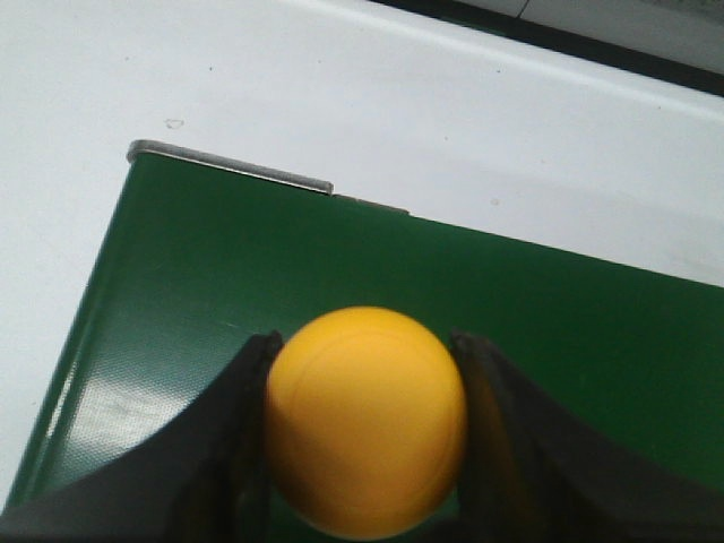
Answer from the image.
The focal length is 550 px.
Prompt: What distance separates the surface at (215,432) from the camera? Answer in a sentence.
Response: Its depth is about 8.0 cm.

Prompt: Estimate the distance from the camera to the surface at (643,266). Tell me briefly.
Response: Around 32.0 cm.

Prompt: i need the depth for the surface at (367,83)
Answer in a sentence.
Response: The depth is 32.8 cm.

